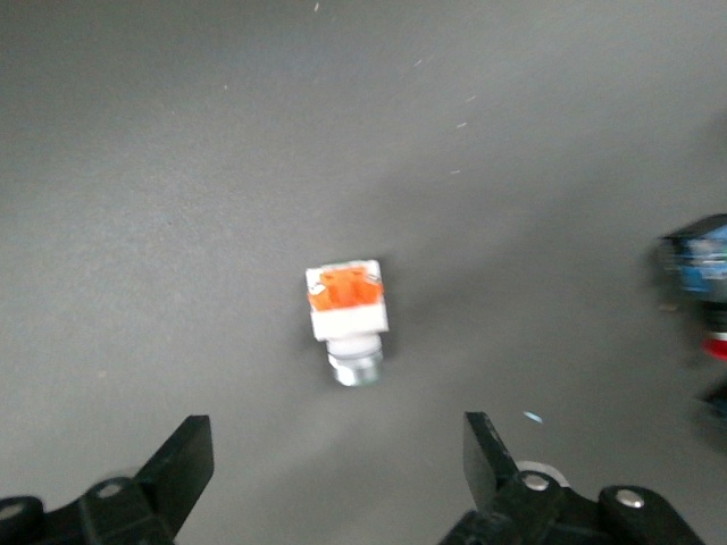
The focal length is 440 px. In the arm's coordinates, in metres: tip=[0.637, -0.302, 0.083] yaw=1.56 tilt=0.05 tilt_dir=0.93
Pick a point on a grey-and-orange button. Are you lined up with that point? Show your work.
Grey-and-orange button: pixel (347, 317)
Where the gripper would land: (342, 382)
Error right in the image ≈ 0.004 m
Error up in the image ≈ 0.035 m
Image right, in the arm's axes = (cos(yaw), sin(yaw)) = (cos(1.56), sin(1.56)) = (0.011, 1.000)
Image up, in the arm's axes = (-sin(yaw), cos(yaw)) = (-1.000, 0.011)
Move = error right × image right + error up × image up = 0.004 × (0.011, 1.000) + 0.035 × (-1.000, 0.011) = (-0.035, 0.004) m
Target = tip + move = (0.637, -0.302) + (-0.035, 0.004) = (0.602, -0.298) m
Length of the move = √((-0.035)² + 0.004²) = 0.035 m
Lined up (within 0.02 m)? 0.035 ≥ 0.02, so no
